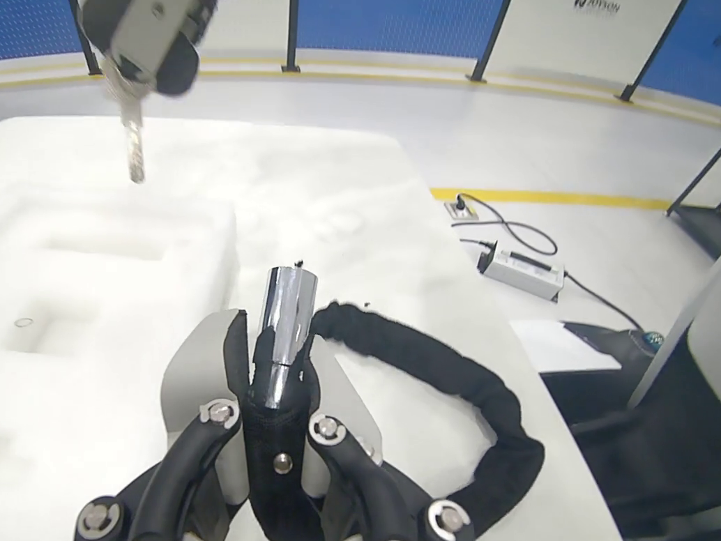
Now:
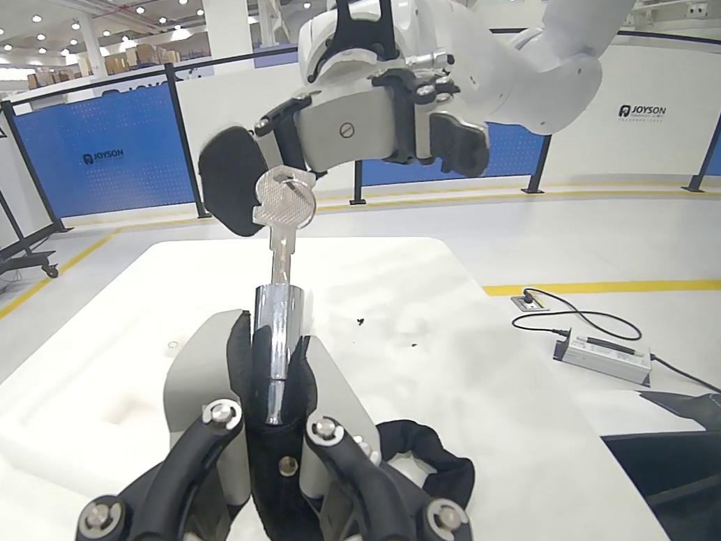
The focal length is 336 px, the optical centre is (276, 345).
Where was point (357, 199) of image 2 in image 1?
[290, 65]
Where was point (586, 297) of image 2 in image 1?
[514, 206]
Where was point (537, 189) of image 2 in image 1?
[481, 78]
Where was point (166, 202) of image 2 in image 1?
[43, 51]
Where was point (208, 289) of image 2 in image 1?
[72, 208]
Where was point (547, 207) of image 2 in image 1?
[488, 100]
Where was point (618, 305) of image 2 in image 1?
[542, 217]
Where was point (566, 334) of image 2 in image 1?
[491, 247]
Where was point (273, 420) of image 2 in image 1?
moved
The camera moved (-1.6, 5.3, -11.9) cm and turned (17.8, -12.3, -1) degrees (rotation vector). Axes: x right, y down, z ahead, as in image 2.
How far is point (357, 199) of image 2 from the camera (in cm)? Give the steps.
In image 1: (290, 65)
Lens distortion: too large to triangulate
Depth ≈ 286.7 cm
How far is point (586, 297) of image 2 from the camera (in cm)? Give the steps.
In image 1: (514, 206)
Lens distortion: too large to triangulate
Depth ≈ 148.9 cm
